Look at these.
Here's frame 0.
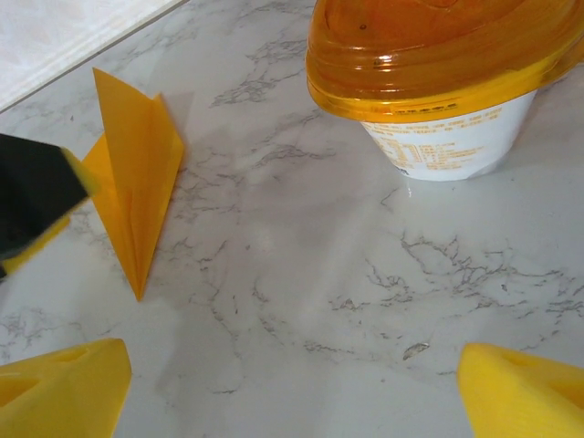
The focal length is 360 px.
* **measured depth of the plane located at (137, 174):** 32.2 centimeters
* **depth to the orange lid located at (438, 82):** 11.7 centimeters
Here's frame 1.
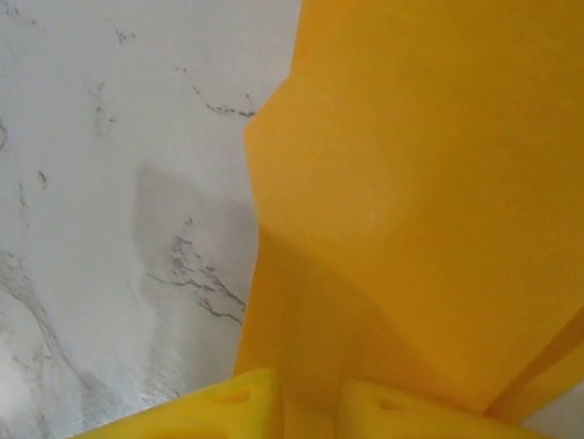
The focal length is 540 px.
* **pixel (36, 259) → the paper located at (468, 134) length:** 13.8 centimeters
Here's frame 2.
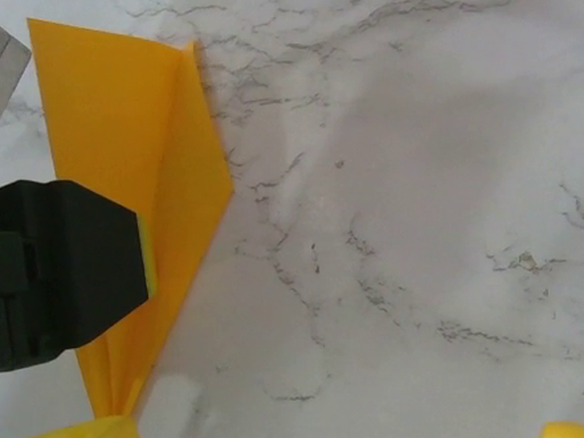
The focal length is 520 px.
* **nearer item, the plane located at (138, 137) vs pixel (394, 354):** pixel (394, 354)
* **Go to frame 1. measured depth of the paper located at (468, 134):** 6.9 centimeters
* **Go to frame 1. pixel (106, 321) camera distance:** 14.3 centimeters
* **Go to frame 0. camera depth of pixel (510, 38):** 10.9 centimeters
